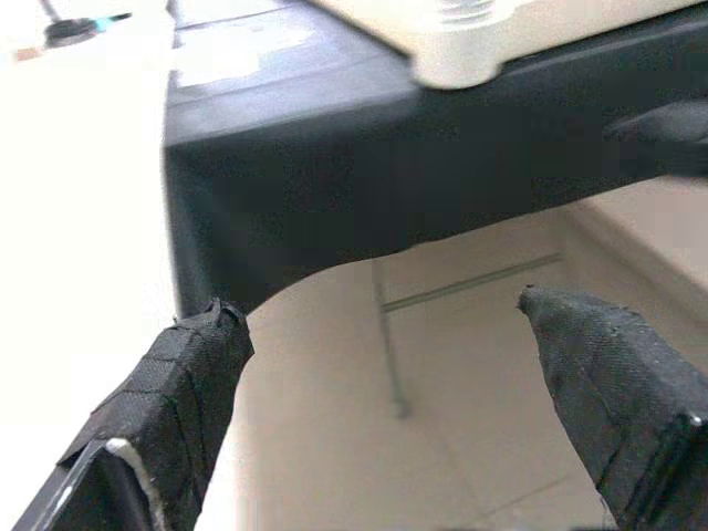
The point at (654, 419) appears at a camera distance of 6.2 cm.
Seen from the camera, the point at (648, 372) lies at a depth of 6.5 cm.
As the crow flies, the point at (656, 474) to the point at (520, 492) is 80.7 cm.
Measured in 3D, the distance from the point at (675, 17) to the point at (654, 419) is 34.9 cm.
The distance separating the point at (133, 414) and the point at (648, 372) is roughly 7.4 cm.
